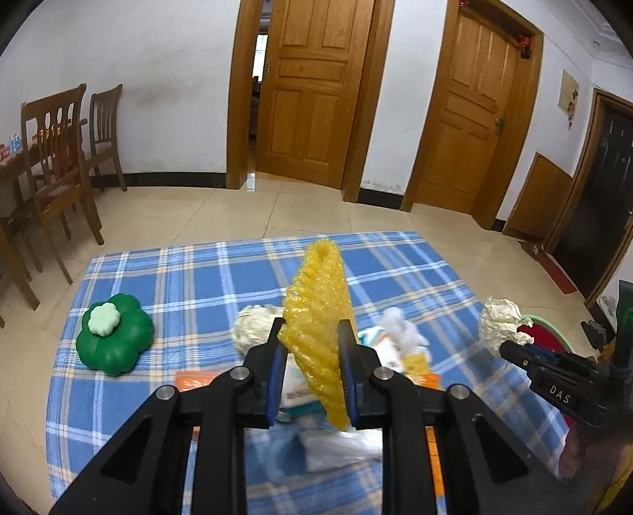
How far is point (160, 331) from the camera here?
21.9 centimetres

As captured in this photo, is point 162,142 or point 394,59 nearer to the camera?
point 394,59

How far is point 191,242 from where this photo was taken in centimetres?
122.3

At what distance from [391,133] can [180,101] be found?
4.918ft

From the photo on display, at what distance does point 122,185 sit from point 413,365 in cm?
230.0

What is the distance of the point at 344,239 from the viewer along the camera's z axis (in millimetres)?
396

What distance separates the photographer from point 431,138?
60.95 inches

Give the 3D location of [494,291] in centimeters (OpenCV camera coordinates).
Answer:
(108.6, 20.0, 125.0)

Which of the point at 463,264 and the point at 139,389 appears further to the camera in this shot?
the point at 463,264

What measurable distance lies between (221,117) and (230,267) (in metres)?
1.594

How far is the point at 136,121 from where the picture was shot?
1352mm

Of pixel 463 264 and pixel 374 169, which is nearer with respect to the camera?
pixel 463 264

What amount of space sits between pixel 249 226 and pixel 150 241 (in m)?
0.592

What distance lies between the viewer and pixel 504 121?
1.528m

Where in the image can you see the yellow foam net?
[318, 318]

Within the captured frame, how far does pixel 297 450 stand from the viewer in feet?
0.506

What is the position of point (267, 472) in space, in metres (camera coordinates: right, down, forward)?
(-0.037, 0.162, 0.136)

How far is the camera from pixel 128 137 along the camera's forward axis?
55.87 inches
